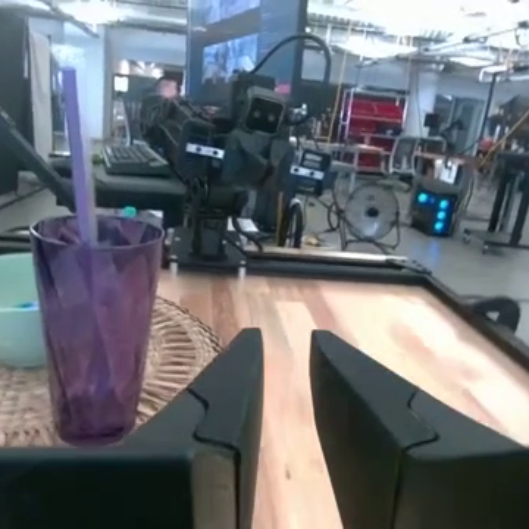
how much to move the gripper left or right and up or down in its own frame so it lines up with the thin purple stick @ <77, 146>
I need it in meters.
0.102 meters left, 0.026 meters up

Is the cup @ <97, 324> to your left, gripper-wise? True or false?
true

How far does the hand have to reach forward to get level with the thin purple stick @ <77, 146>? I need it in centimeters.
~17.1 centimeters

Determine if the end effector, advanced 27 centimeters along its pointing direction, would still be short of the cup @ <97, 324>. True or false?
false

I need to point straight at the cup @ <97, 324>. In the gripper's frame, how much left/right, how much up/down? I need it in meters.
0.108 meters left, 0.092 meters down

